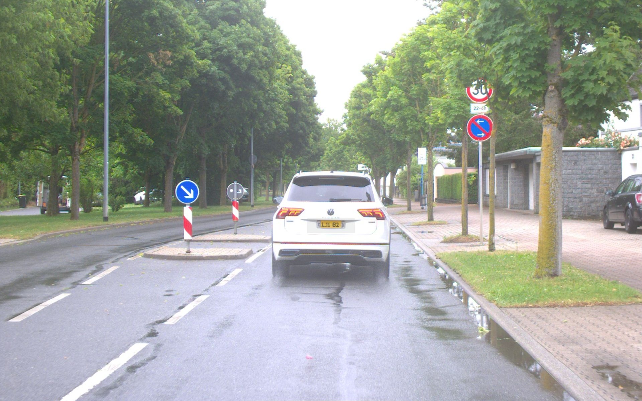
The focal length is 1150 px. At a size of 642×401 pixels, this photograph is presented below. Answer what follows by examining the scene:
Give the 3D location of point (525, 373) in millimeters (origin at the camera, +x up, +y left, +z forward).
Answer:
(-1389, -1633, 9054)

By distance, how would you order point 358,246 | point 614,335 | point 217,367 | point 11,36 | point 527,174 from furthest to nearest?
point 527,174, point 11,36, point 358,246, point 614,335, point 217,367

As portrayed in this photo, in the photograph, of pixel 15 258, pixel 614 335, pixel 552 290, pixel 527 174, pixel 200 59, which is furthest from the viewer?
pixel 527 174

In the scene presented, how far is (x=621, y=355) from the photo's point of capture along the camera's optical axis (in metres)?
9.70

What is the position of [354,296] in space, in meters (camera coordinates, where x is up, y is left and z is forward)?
(-1.29, -0.46, 14.80)

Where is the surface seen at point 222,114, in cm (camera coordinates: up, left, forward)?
(434, 514, 6121)

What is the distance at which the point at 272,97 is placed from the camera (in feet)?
191

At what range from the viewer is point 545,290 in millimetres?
13914

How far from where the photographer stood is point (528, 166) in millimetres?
51741

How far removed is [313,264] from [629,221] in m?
16.6

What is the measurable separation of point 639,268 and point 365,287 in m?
4.55

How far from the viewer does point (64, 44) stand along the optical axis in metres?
36.3

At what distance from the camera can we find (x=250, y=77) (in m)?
50.8

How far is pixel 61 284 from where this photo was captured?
16.0m

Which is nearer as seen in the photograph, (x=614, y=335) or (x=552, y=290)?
(x=614, y=335)

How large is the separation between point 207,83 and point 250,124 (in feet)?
59.7

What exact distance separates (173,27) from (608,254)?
2311 centimetres

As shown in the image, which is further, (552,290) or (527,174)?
(527,174)

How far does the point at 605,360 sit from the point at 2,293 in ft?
26.8

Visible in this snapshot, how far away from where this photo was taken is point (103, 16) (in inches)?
1482

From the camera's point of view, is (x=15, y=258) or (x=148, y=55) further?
(x=148, y=55)

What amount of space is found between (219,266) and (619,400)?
1199 centimetres

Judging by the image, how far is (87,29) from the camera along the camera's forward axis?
35.0 m
